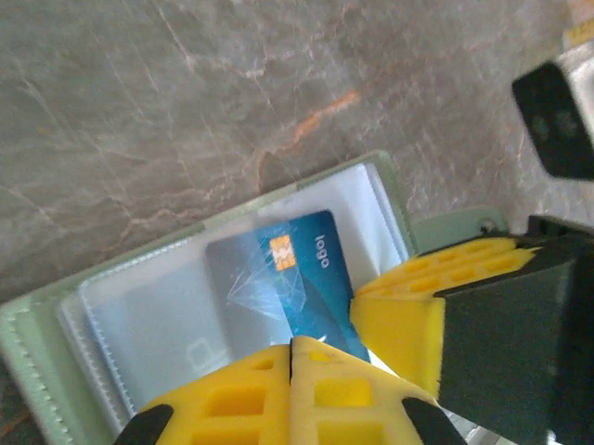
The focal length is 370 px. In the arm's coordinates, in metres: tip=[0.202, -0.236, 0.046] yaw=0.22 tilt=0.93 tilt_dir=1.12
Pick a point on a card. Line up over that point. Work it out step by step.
Card: pixel (302, 269)
Where the gripper would land: (238, 349)
Offset right in the image ≈ 0.020 m
Offset up in the image ≈ 0.026 m
Image right, in the arm's axes = (cos(yaw), sin(yaw)) = (cos(0.22), sin(0.22)) = (0.976, 0.218)
Image up, in the arm's axes = (-sin(yaw), cos(yaw)) = (-0.218, 0.976)
Move = offset right × image right + offset up × image up = 0.020 × (0.976, 0.218) + 0.026 × (-0.218, 0.976) = (0.014, 0.030) m
New position = tip + move = (0.202, -0.236) + (0.014, 0.030) = (0.216, -0.206) m
Distance to move = √(0.014² + 0.030²) = 0.033 m
Lined up already (within 0.02 m)? 0.033 ≥ 0.02, so no
